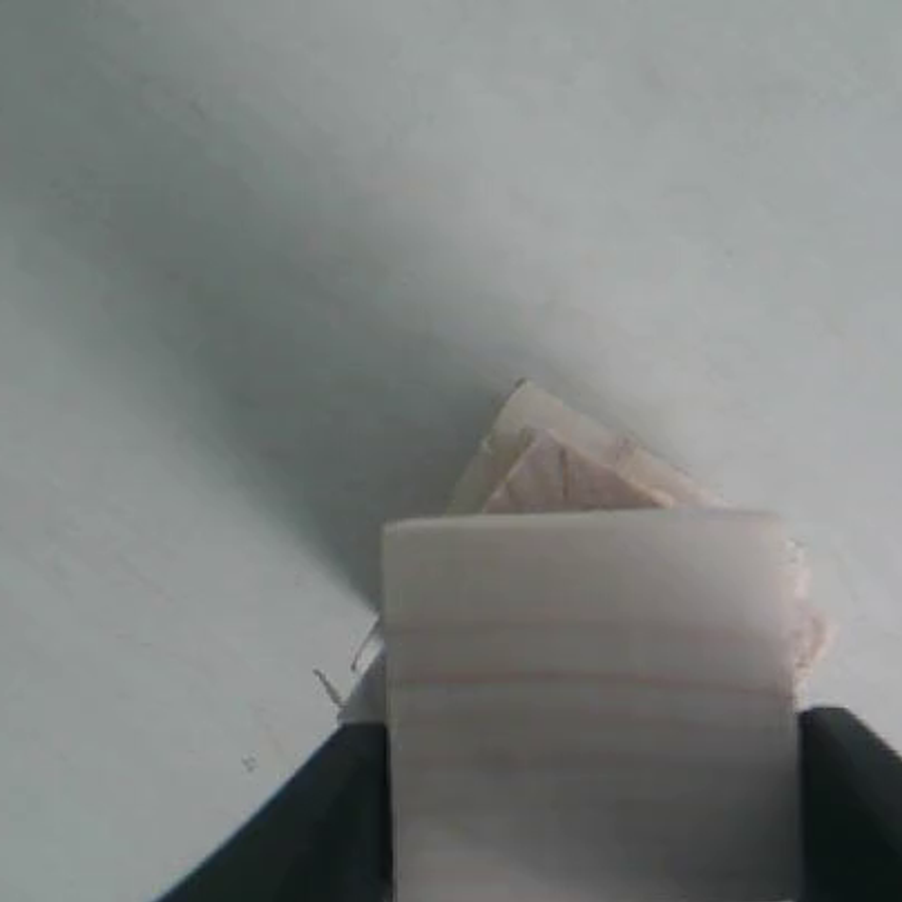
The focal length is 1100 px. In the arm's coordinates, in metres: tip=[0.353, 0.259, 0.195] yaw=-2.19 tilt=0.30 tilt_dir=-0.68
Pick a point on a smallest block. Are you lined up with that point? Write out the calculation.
Smallest block: at (590, 691)
Where the gripper would land: (591, 802)
Gap right in the image ≈ 0.000 m
Gap up in the image ≈ 0.014 m
Image right, in the arm's axes = (cos(yaw), sin(yaw)) = (cos(-2.19), sin(-2.19)) = (-0.580, -0.814)
Image up, in the arm's axes = (-sin(yaw), cos(yaw)) = (0.814, -0.580)
Move = gap right * image right + gap up * image up = 0.000 * (-0.580, -0.814) + 0.014 * (0.814, -0.580) = (0.011, -0.008) m
Goal = tip + move = (0.353, 0.259) + (0.011, -0.008) = (0.364, 0.251) m
Length of the move = sqrt(0.011^2 + (-0.008)^2) = 0.014 m
Lined up (within 0.02 m)? 0.014 < 0.02, so yes
